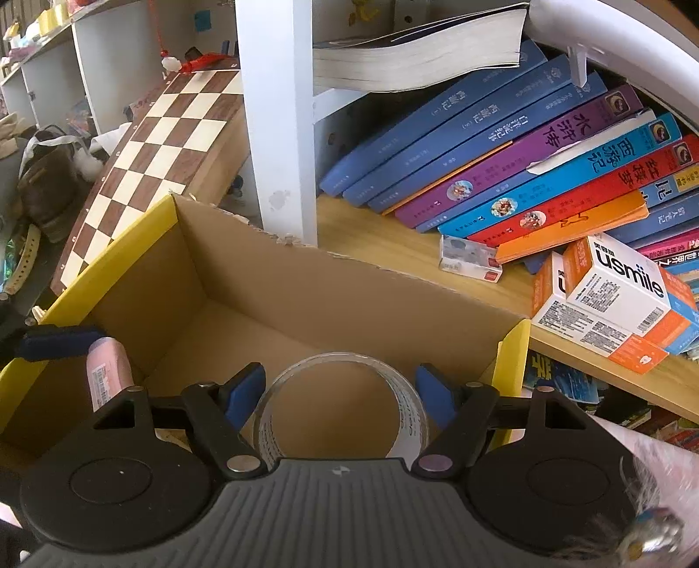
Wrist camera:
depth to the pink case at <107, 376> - 12.8 centimeters
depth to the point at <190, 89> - 25.1 centimeters
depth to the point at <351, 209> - 30.9 centimeters
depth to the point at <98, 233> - 23.5 centimeters
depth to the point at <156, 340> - 23.5 centimeters
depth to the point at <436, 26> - 13.3 centimeters
